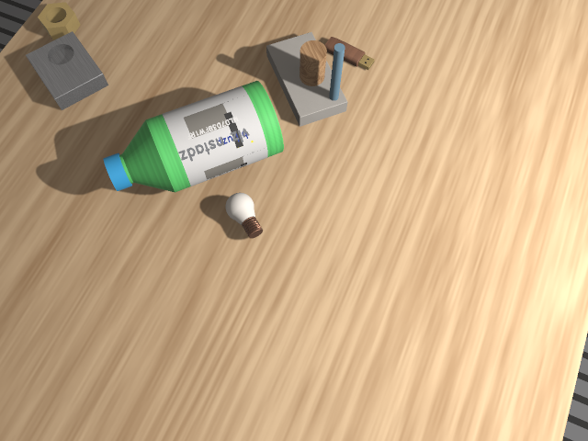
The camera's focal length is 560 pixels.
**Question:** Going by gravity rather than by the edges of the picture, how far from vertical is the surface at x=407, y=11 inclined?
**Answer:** About 90 deg

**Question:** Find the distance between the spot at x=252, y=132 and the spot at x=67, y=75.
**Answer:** About 204 mm

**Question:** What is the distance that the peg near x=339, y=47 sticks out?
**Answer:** About 68 mm

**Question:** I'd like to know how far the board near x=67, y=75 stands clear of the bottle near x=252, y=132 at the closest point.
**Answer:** About 89 mm

